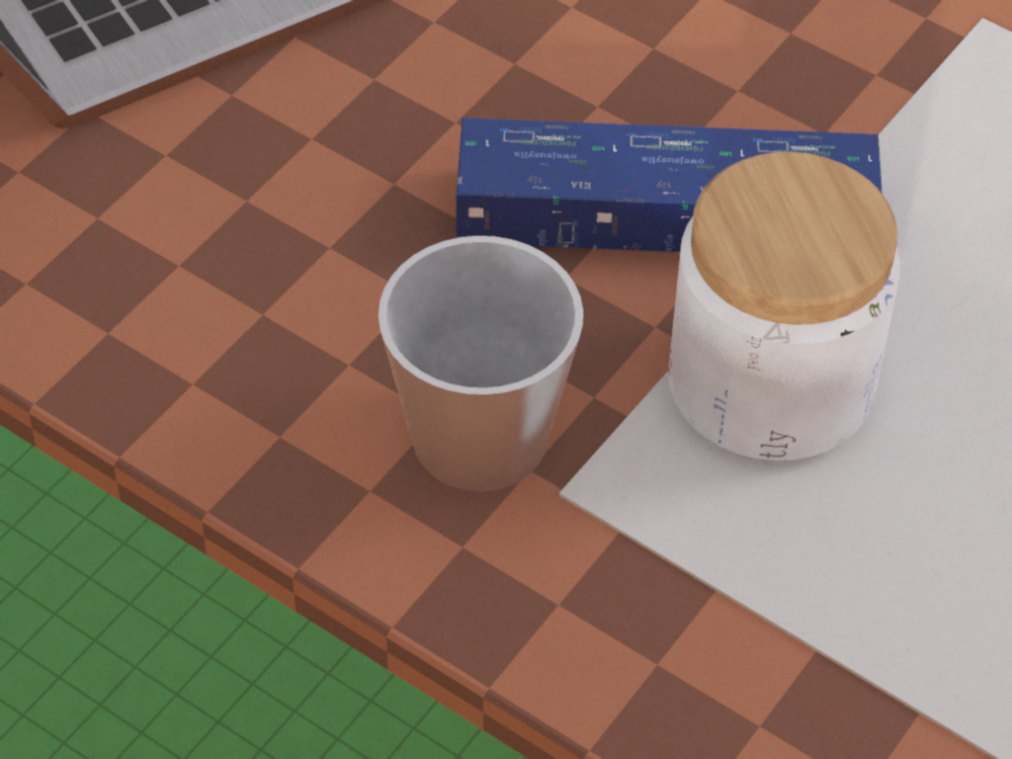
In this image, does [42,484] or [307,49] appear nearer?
[307,49]

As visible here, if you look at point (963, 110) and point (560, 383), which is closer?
point (560, 383)

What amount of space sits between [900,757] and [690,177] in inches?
10.57

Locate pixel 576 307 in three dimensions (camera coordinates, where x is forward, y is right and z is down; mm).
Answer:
(967, 27, -27)

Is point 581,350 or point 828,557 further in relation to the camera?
point 581,350

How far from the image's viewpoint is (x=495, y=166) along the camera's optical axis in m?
1.07

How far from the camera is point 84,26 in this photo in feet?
3.78

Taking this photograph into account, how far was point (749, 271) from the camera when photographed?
3.110 ft

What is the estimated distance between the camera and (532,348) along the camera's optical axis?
1.01m

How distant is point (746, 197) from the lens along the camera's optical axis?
3.185ft

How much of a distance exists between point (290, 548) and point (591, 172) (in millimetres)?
209

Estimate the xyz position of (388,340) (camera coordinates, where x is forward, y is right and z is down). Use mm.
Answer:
(956, -44, -15)

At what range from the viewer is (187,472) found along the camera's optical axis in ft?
3.33

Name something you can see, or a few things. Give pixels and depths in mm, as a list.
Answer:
- jar [783, 305]: 941 mm
- cup [480, 341]: 1022 mm

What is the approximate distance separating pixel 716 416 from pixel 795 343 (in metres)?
0.06

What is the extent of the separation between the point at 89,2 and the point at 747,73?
30.2cm

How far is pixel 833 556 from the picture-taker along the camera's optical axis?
99.1 cm

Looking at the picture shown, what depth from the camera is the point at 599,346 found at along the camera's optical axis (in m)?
1.06
